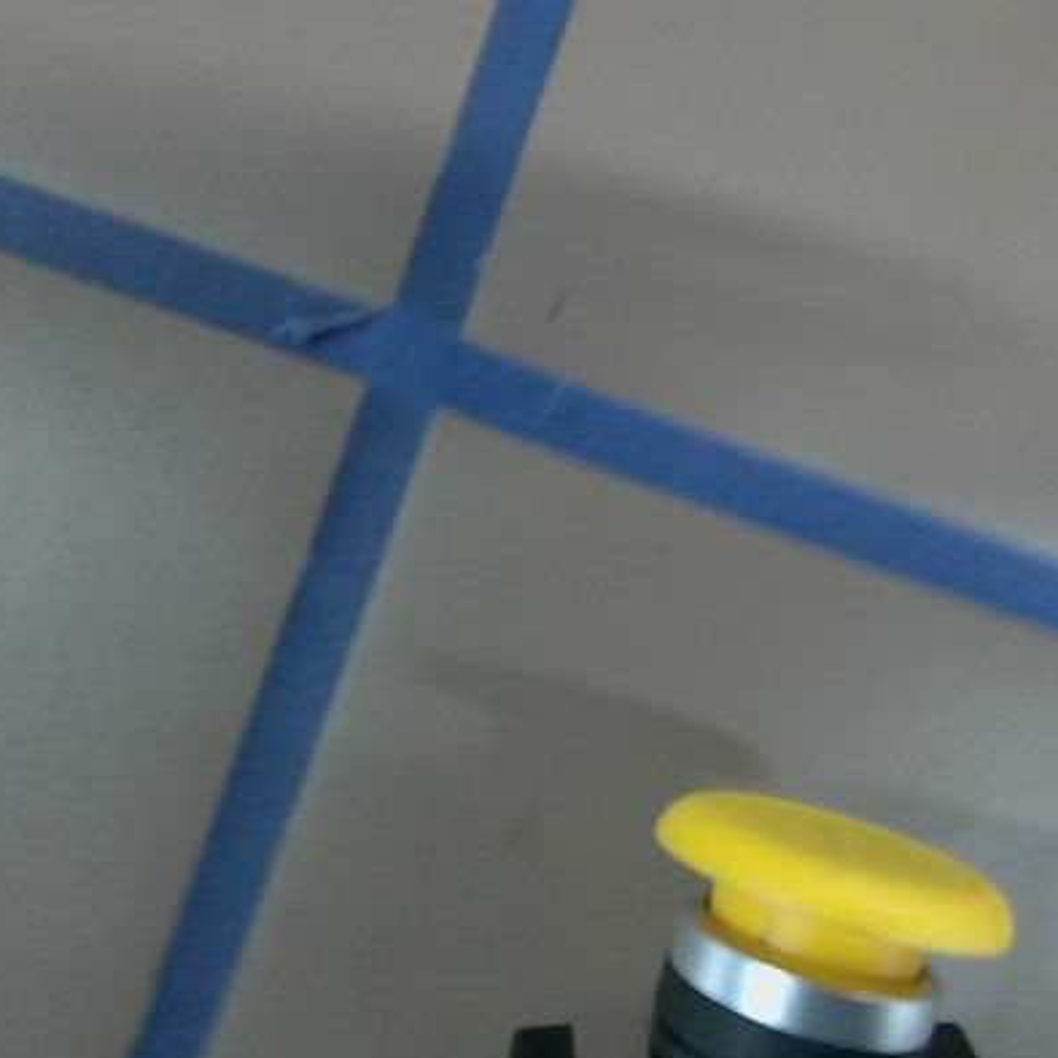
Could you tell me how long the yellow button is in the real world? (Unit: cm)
3.7 centimetres.
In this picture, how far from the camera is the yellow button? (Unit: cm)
12.8 centimetres.
